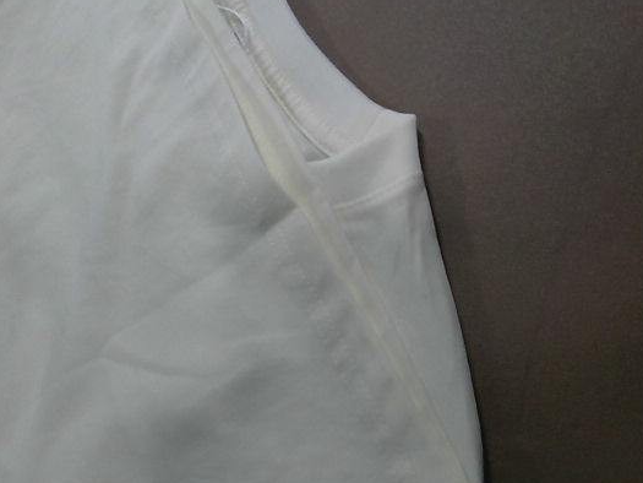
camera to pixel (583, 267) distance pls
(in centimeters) 18.3
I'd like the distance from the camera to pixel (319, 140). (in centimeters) 22.6
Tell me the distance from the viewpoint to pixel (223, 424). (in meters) 0.226
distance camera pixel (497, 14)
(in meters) 0.203
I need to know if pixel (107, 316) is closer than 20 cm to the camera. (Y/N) N
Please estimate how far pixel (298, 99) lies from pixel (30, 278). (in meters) 0.164
